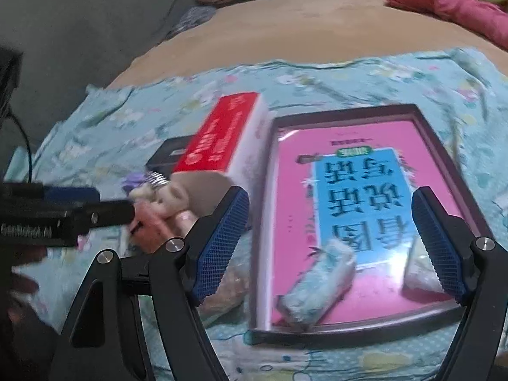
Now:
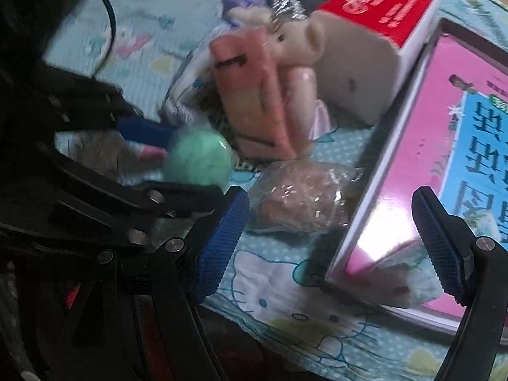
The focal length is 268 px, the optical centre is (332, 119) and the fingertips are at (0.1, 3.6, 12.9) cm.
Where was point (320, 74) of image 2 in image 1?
[196, 210]
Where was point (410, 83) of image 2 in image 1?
[265, 182]
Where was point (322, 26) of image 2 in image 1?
[177, 183]
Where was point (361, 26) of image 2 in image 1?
[198, 170]
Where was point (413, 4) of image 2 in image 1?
[232, 131]
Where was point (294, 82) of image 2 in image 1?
[180, 224]
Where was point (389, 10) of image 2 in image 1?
[214, 148]
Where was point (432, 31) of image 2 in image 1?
[265, 136]
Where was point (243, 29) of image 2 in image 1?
[136, 206]
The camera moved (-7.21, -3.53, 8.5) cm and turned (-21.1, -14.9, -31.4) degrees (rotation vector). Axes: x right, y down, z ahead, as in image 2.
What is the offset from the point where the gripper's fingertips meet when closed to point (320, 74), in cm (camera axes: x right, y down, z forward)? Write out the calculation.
Same point in image 1: (196, 210)
Lens distortion: too large to triangulate
Estimated depth ≈ 21.7 cm
Right of the camera = (x − centre x) × depth / focal length = (320 − 332) × 21.7 / 268 = -1.0 cm
Down from the camera = (y − centre y) × depth / focal length = (74 − 119) × 21.7 / 268 = -3.6 cm
From the fingertips = (right, down, depth) − fingertips = (-1.0, -3.6, 21.7) − (0.1, 3.6, 12.9) = (-1.1, -7.2, 8.8) cm
Between the fingers? no
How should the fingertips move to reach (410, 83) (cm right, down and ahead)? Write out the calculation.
Same point in image 1: (265, 182)
Lens distortion: too large to triangulate
Estimated depth ≈ 21.9 cm
Right of the camera ≈ 6.6 cm
Down from the camera ≈ -3.0 cm
From the fingertips = (right, down, depth) − fingertips = (6.6, -3.0, 21.9) − (0.1, 3.6, 12.9) = (6.5, -6.6, 9.0) cm
Between the fingers? no
